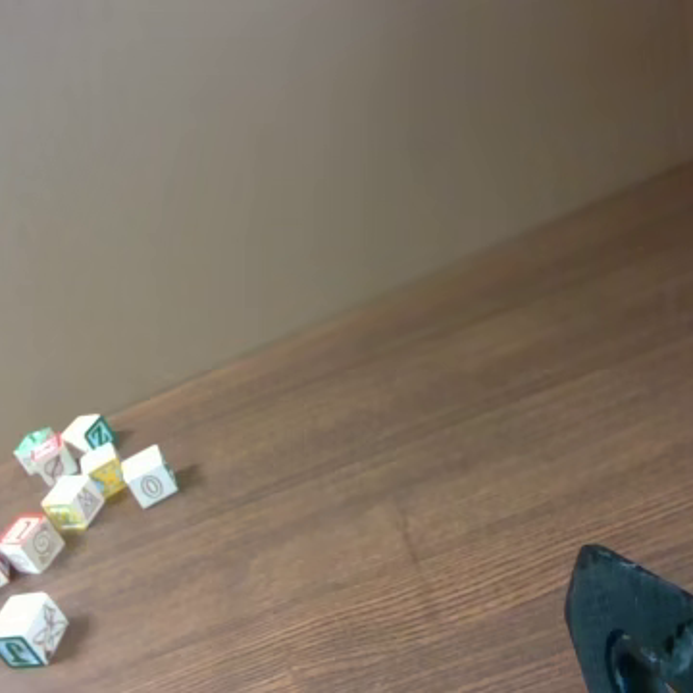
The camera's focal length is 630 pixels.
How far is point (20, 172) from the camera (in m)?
0.555
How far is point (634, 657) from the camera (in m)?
0.080
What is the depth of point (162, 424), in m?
0.577
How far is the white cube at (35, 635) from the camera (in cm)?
38.6
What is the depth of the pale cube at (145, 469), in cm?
47.2
